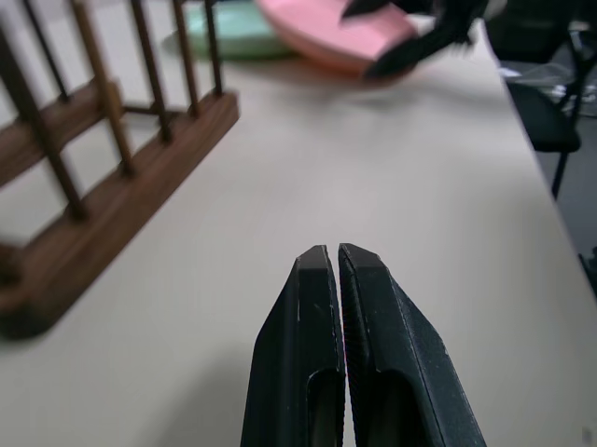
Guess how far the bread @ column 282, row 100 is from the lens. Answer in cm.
not in frame
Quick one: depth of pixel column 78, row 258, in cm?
approx. 15 cm
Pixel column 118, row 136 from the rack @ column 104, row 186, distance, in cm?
approx. 3 cm
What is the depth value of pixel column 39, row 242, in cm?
approx. 15 cm
